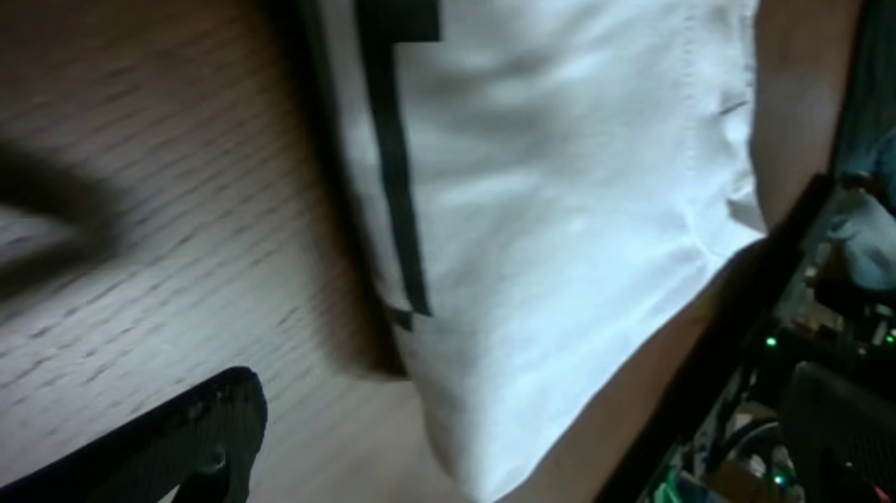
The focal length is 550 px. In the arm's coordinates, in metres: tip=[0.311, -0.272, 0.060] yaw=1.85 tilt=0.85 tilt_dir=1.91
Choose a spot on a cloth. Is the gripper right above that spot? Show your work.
Cloth: pixel (529, 21)
Where the gripper would land: (309, 258)
Offset right in the picture ≈ 0.030 m
Offset up in the picture ≈ 0.059 m
Picture right, in the arm's axes = (cos(yaw), sin(yaw)) = (cos(1.85), sin(1.85)) = (-0.276, 0.961)
Picture up, in the arm's axes = (-sin(yaw), cos(yaw)) = (-0.961, -0.276)
Move = offset right × picture right + offset up × picture up = 0.030 × (-0.276, 0.961) + 0.059 × (-0.961, -0.276) = (-0.065, 0.013) m
Goal = tip + move = (0.311, -0.272) + (-0.065, 0.013) = (0.246, -0.259) m
Length of the move = √((-0.065)² + 0.013²) = 0.066 m
Lined up (within 0.02 m)? 0.066 ≥ 0.02, so no
